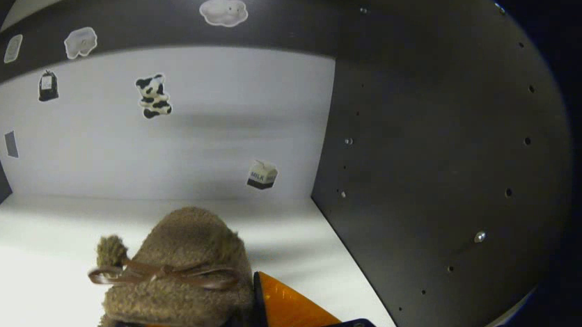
Point 390,164 vs point 335,40: is the first one farther from the camera?

no

Find the depth of point 101,288.

10.8 centimetres

Compute the depth of point 134,164 in camera coordinates.

21.6 centimetres

Determine whether point 359,259 is positioned at a distance of less than 40 centimetres from the camera.

yes

